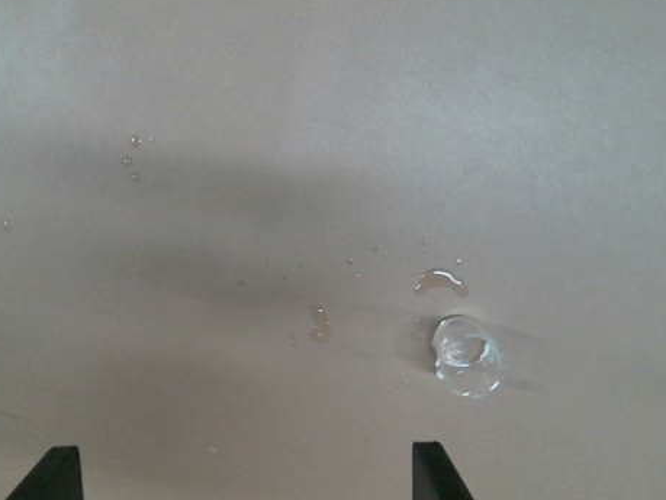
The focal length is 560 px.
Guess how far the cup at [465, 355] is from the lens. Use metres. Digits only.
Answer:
0.489
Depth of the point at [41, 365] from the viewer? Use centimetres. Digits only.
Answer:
52.5
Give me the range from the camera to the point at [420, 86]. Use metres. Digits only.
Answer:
0.453
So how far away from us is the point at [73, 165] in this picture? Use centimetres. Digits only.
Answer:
48.8
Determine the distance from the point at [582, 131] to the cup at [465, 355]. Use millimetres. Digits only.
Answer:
203
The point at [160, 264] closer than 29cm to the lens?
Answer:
nope
